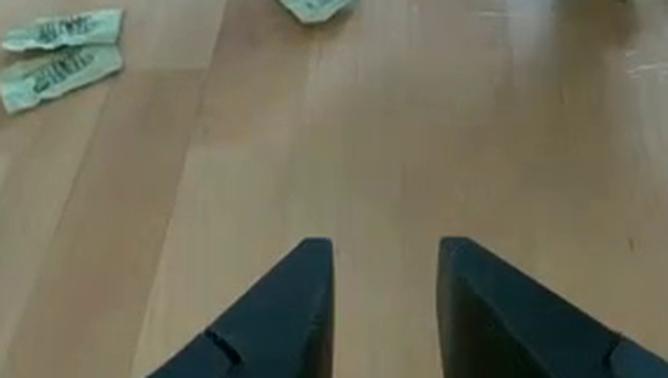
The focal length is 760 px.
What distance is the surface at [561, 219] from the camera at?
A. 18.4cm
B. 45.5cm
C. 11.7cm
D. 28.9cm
D
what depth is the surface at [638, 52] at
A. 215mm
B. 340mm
B
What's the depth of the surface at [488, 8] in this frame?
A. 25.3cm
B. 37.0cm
B
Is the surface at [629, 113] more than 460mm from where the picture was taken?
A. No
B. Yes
A
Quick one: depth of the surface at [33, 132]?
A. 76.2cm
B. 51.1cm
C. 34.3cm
C
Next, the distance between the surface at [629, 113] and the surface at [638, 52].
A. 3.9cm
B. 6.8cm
A
